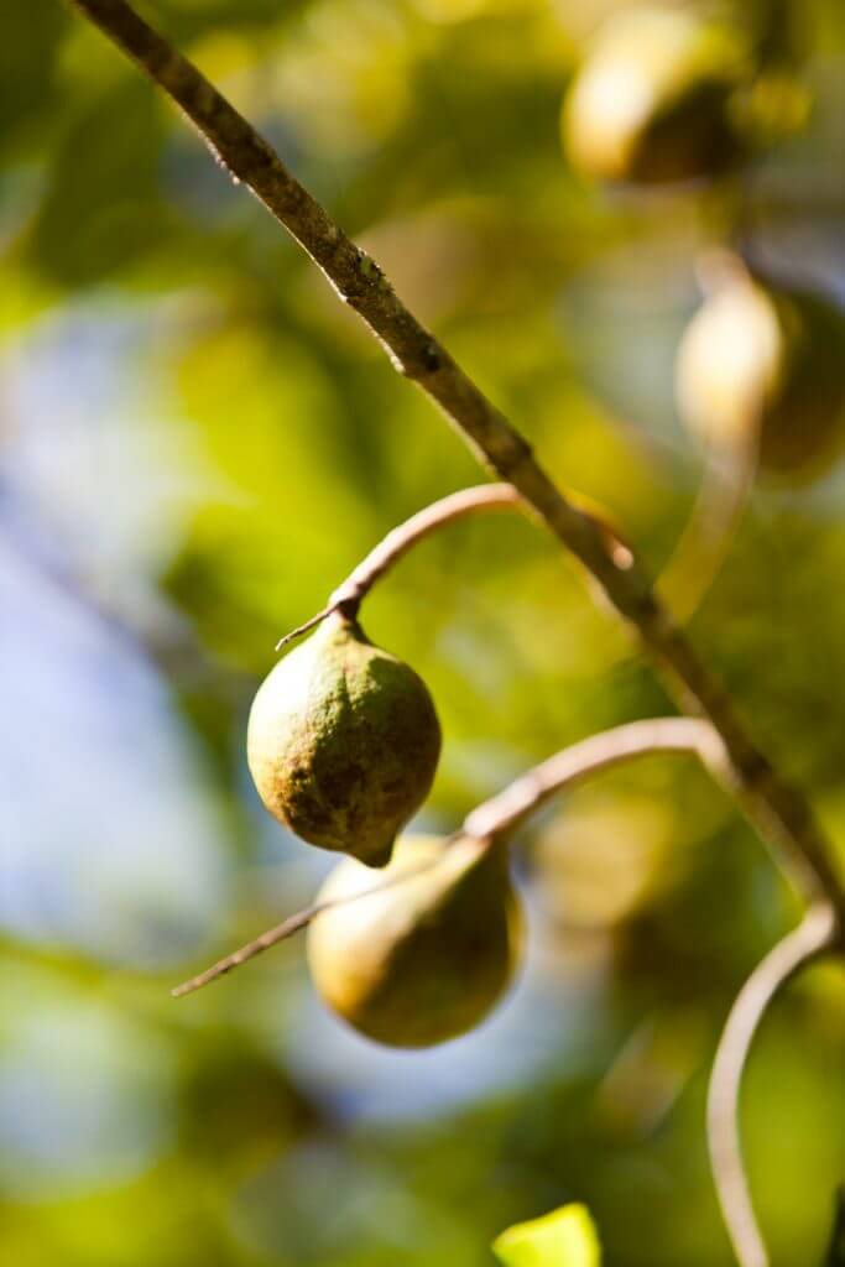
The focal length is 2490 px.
1. Planning a pinch grasp: is the ripening nut @ (344, 741) narrower than the 0.011 metres finger gap? (Y/N)
N
2. If you measured from the camera, would the fruit stalk @ (522, 804) or the ripening nut @ (344, 741) be closer?
The ripening nut, I think.
3. How long is the fruit stalk @ (522, 804), as best you can tell? No need to be exact.
0.10 metres, roughly.
